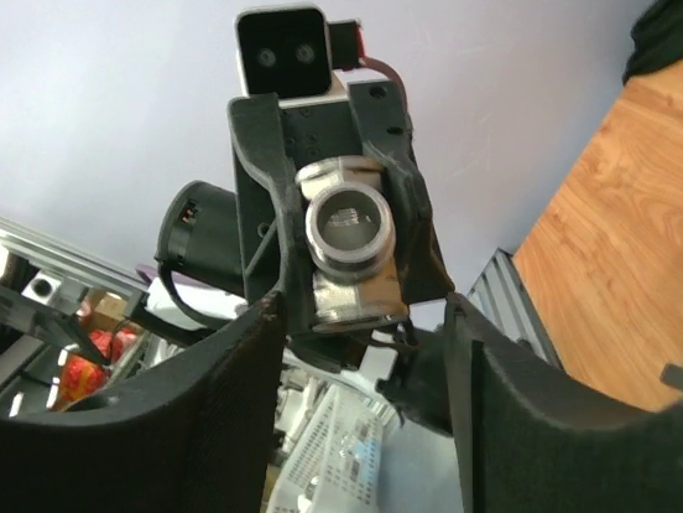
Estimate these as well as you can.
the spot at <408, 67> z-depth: 662 mm
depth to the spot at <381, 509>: 764 mm
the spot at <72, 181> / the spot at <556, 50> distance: 679 mm
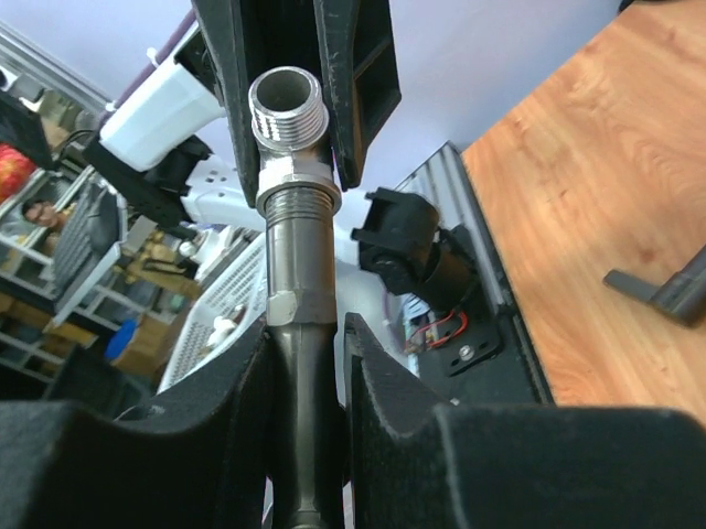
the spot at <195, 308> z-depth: 1056 mm
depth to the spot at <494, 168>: 626 mm
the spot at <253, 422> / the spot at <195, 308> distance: 1018 mm
